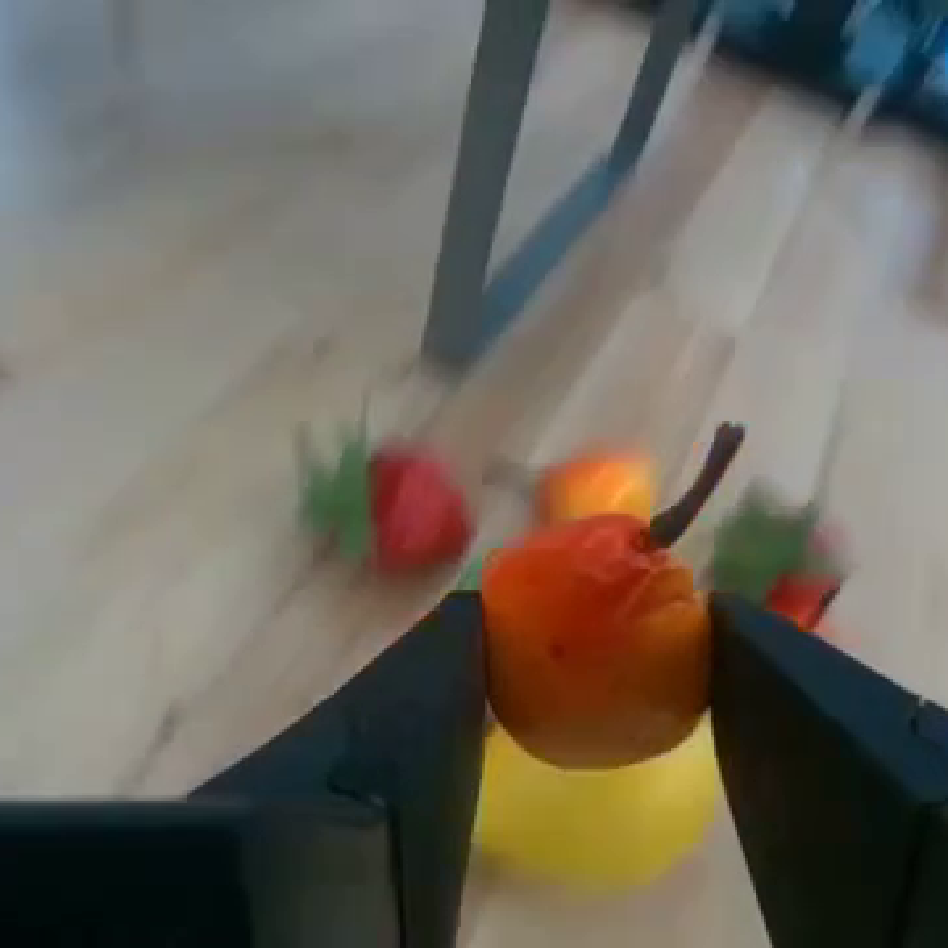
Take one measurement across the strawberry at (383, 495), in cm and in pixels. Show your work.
Real span ~ 4.0 cm
Edges: (300, 499), (461, 493)
Span in pixels = sqrt((461 - 300)**2 + (499 - 493)**2) = 161 px
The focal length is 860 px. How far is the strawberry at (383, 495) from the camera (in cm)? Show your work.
Depth = focal length * real span / span in pixels = 860 * 4.0 / 161 = 21.4 cm
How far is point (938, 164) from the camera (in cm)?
51.3
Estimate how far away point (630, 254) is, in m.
0.359
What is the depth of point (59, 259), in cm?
27.1
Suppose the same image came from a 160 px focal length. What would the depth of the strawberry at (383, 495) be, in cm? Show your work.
Depth = focal length * real span / span in pixels = 160 * 4.0 / 161 = 4.0 cm
